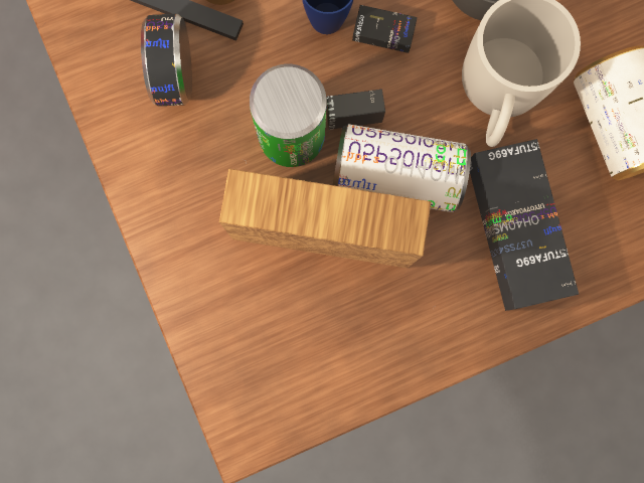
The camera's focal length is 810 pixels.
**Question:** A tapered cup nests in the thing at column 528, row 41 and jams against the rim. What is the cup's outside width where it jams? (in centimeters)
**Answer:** about 8 centimeters

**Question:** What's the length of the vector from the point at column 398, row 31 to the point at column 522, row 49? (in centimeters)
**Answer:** about 13 centimeters

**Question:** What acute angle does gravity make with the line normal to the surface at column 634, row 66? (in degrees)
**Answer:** about 5 degrees

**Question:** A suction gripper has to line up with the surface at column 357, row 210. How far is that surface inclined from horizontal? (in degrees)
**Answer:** about 0 degrees

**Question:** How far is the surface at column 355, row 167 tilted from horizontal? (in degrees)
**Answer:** about 24 degrees

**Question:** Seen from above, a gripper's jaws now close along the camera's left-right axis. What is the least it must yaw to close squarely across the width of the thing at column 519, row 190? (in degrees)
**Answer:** about 18 degrees

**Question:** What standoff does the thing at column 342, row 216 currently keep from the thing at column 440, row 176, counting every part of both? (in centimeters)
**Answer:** about 1 centimeter

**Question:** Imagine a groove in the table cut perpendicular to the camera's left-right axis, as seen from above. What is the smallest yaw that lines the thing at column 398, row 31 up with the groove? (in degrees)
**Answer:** about 82 degrees

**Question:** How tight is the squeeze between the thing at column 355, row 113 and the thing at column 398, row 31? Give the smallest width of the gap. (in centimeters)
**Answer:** about 6 centimeters

